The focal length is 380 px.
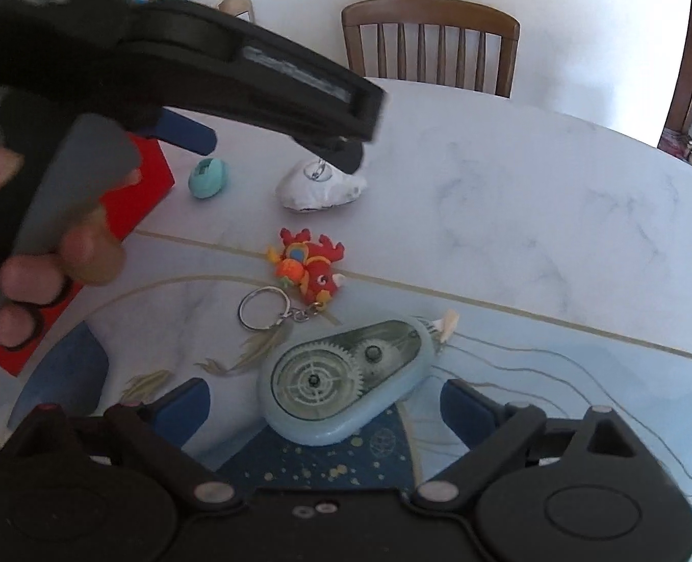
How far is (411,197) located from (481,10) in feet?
2.626

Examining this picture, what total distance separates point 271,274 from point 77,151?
0.452 feet

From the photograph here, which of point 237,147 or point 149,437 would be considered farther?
point 237,147

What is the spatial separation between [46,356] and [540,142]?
43.0cm

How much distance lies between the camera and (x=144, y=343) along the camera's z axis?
19.4cm

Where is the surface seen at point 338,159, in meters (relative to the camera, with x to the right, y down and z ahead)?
(-0.003, -0.056, 0.169)

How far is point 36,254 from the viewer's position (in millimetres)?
94

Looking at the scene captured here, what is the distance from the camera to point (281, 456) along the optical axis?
0.150 meters

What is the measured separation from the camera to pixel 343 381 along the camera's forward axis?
0.515 feet

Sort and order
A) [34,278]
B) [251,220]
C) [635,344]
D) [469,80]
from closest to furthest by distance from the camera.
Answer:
[34,278]
[635,344]
[251,220]
[469,80]

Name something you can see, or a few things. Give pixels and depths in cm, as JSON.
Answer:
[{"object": "red keychain", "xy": [309, 267], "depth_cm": 20.4}, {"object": "blue tape dispenser", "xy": [345, 380], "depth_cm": 15.7}]

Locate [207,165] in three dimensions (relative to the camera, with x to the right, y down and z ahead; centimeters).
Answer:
(-10.6, -9.0, 27.1)

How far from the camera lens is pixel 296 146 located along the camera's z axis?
312 millimetres

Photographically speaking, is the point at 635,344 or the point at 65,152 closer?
the point at 65,152

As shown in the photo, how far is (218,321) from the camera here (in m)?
0.201

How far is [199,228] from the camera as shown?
0.834ft

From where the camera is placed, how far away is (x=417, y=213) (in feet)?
0.801

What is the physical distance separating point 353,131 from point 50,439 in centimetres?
11.8
